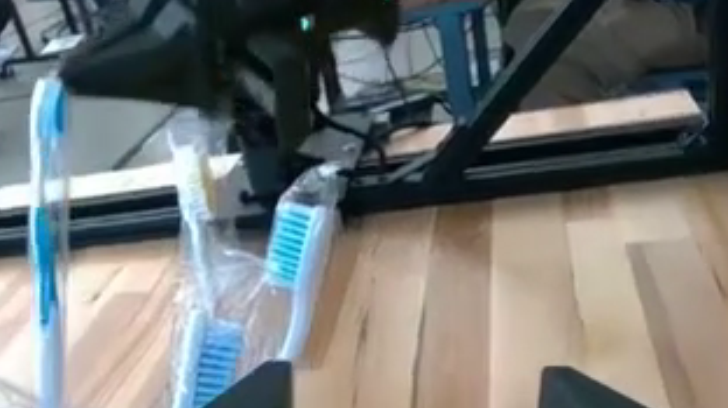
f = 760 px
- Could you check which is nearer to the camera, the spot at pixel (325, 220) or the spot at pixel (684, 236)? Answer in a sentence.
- Checking the spot at pixel (325, 220) against the spot at pixel (684, 236), the one with less depth is the spot at pixel (325, 220).
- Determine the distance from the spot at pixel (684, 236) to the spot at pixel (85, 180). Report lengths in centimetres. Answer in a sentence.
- The spot at pixel (85, 180) lies at a distance from the spot at pixel (684, 236) of about 61.6 centimetres.
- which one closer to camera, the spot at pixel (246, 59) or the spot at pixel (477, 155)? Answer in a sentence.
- Of the spot at pixel (246, 59) and the spot at pixel (477, 155), the camera is closer to the spot at pixel (246, 59).
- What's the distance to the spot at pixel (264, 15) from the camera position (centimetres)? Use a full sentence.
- The camera's distance to the spot at pixel (264, 15) comes out to 40.2 centimetres.
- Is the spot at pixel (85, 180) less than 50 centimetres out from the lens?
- no
